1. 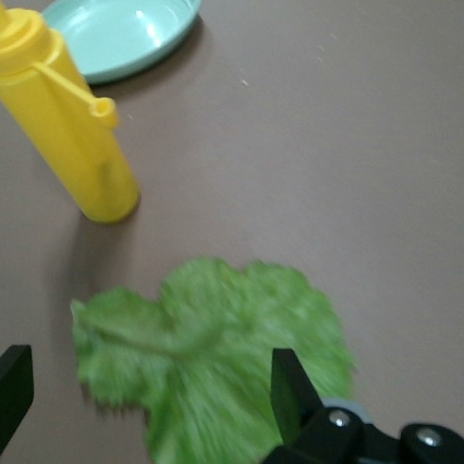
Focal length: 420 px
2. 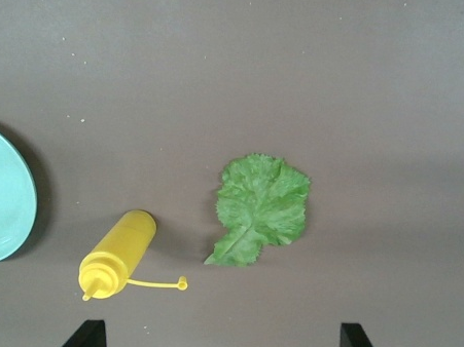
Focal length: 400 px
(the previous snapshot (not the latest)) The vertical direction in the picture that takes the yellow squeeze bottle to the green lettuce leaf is down.
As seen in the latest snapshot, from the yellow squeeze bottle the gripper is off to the right.
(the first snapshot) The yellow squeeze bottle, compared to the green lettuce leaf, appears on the left side in the image.
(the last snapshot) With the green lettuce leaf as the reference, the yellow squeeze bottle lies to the left in the picture.
